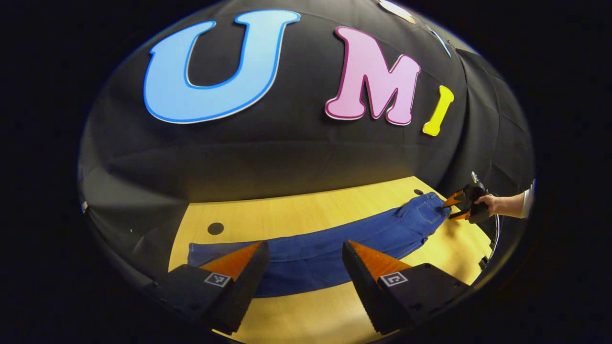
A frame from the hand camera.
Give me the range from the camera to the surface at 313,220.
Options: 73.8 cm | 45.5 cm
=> 45.5 cm
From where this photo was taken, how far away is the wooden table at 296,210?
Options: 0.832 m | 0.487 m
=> 0.487 m
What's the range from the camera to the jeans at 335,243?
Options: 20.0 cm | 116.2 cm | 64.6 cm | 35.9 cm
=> 35.9 cm
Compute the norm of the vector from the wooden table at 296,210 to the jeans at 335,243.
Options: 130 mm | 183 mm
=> 183 mm
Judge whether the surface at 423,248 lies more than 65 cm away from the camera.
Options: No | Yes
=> No
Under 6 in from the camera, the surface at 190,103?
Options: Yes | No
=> No
